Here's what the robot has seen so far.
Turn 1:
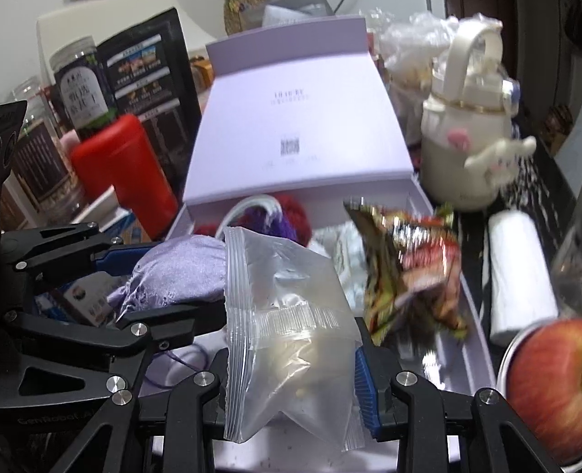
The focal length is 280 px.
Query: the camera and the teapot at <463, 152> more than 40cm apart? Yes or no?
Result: no
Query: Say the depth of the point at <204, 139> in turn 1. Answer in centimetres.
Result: 30.0cm
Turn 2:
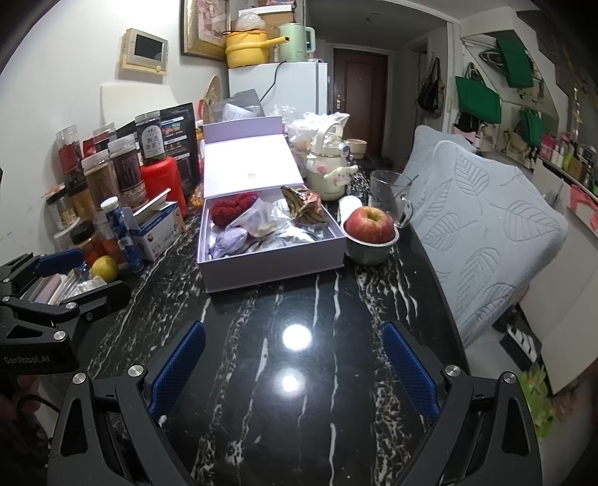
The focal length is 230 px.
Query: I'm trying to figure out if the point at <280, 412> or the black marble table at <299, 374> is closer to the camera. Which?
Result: the point at <280, 412>
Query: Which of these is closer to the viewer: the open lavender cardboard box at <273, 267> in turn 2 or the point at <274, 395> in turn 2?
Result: the point at <274, 395> in turn 2
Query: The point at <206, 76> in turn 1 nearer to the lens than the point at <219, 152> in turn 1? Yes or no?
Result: no
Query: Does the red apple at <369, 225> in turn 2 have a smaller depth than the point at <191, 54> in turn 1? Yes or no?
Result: yes
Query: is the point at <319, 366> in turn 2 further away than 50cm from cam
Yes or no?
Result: no
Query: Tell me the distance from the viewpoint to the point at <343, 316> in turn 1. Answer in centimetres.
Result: 9.7cm
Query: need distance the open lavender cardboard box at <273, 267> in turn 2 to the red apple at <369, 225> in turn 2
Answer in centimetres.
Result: 15.5cm
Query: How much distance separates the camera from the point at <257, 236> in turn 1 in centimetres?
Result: 11.9cm
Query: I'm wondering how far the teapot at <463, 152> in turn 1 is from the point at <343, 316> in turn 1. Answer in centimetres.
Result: 19.9cm
